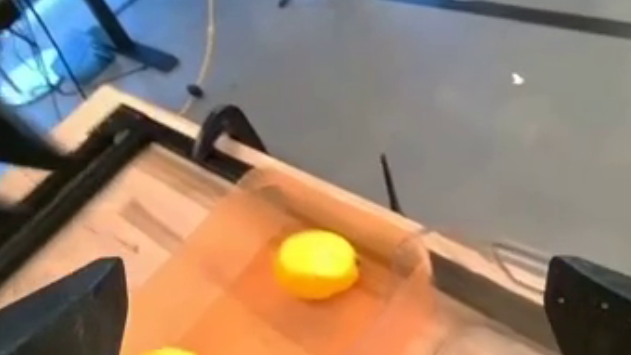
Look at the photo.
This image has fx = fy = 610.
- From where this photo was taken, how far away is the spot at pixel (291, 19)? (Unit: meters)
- 2.47 meters
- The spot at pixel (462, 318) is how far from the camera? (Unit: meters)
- 0.44 meters
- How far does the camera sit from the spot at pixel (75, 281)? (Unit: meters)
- 0.09 meters
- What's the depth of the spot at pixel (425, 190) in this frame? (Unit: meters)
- 1.65 meters
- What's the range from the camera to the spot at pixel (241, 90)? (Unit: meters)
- 2.26 meters
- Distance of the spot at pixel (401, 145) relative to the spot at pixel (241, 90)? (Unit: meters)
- 0.74 meters
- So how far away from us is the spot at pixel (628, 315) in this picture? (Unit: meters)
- 0.09 meters
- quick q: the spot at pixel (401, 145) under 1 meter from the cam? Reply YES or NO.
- NO
